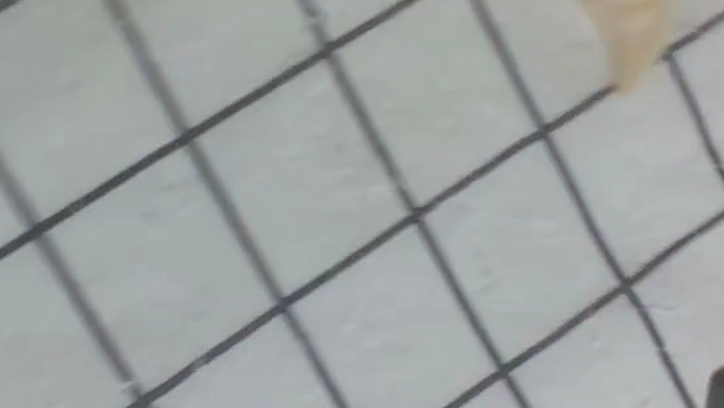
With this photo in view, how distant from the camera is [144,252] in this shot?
27.8 cm

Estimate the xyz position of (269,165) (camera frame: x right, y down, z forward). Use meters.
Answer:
(-0.023, -0.009, 0.287)

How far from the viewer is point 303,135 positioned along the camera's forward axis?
0.29 meters

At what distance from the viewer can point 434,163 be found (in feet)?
0.98

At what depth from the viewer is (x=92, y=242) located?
0.28m

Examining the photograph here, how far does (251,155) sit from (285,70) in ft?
0.07

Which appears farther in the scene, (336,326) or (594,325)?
(594,325)

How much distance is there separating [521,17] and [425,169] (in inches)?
1.85

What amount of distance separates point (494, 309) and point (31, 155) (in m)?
0.12

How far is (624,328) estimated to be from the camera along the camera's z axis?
1.043 feet

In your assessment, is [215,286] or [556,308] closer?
[215,286]

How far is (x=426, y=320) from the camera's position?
301mm

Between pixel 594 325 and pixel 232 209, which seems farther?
pixel 594 325

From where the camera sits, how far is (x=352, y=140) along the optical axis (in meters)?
0.29

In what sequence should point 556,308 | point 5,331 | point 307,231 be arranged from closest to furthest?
point 5,331, point 307,231, point 556,308

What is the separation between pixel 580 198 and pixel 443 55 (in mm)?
53

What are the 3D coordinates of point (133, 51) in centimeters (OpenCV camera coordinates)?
(-5.4, -3.6, 27.5)

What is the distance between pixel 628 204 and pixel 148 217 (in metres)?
0.13

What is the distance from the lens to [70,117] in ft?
0.89

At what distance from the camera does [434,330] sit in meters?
0.30

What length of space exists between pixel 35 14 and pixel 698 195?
0.18m

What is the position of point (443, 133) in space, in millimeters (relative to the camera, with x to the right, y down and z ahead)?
(21, -18, 300)

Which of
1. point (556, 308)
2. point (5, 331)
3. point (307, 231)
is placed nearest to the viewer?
point (5, 331)
